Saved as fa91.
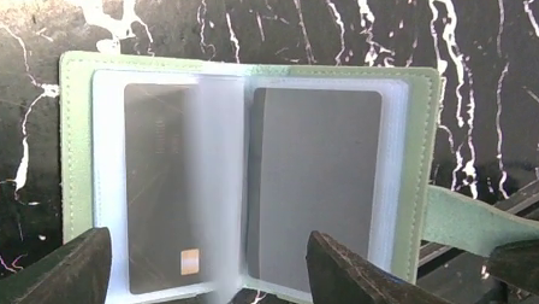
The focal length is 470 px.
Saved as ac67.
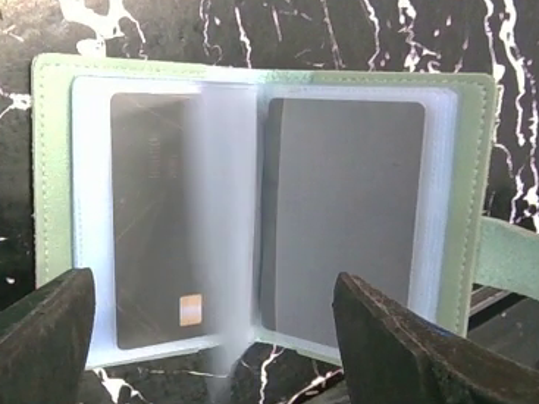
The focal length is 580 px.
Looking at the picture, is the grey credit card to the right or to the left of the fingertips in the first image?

left

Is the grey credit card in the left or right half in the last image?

left

